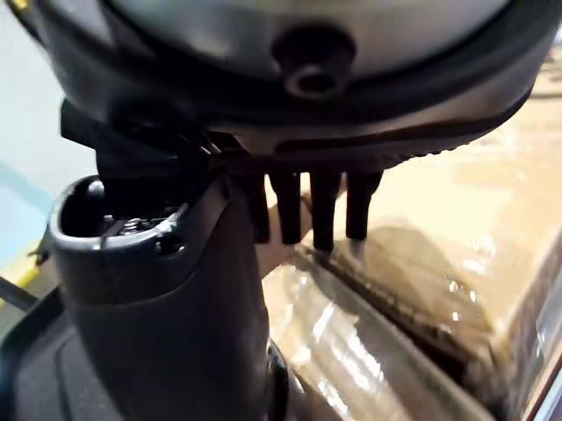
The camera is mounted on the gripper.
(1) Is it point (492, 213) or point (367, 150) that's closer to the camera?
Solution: point (367, 150)
